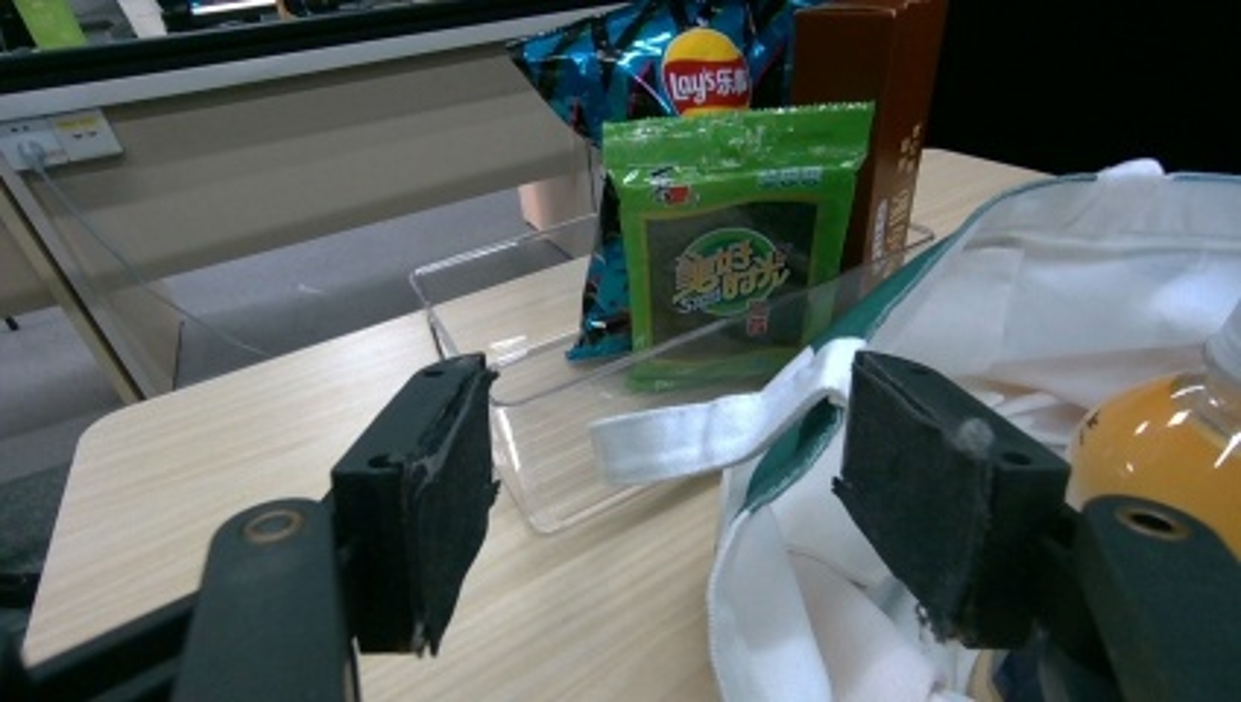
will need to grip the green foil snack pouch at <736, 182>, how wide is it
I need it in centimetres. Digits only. 10.5
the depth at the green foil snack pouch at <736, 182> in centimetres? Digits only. 28.1
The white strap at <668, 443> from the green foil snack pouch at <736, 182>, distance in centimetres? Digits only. 13.1
